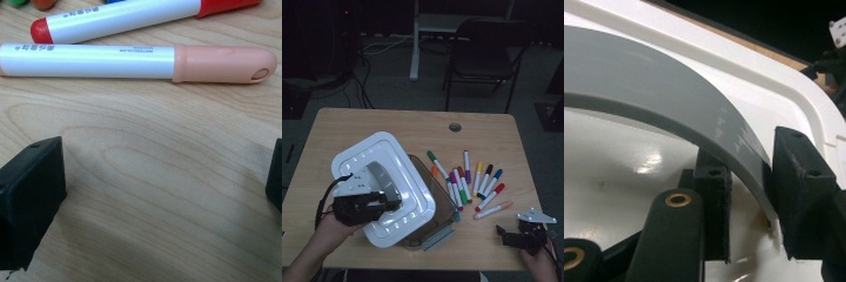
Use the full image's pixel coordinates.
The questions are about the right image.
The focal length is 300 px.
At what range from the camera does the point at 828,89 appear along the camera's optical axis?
0.471 meters

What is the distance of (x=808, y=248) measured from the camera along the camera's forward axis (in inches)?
3.22

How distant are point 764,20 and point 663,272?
2.192ft

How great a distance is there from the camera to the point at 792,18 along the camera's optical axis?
630 mm

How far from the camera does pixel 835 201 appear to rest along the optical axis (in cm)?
7.2

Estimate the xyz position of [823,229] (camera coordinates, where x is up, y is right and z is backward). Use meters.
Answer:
(-0.024, 0.032, -0.079)

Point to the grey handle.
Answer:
[603,81]

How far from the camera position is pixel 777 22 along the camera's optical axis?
642mm

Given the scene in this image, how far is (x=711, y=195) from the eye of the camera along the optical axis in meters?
0.082

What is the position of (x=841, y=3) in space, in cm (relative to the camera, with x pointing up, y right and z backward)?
(27.9, 27.6, -59.4)

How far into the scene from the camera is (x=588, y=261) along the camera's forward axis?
59 millimetres

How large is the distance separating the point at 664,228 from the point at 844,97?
14.93 inches

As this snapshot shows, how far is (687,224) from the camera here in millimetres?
66

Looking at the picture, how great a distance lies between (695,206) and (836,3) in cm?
65.9
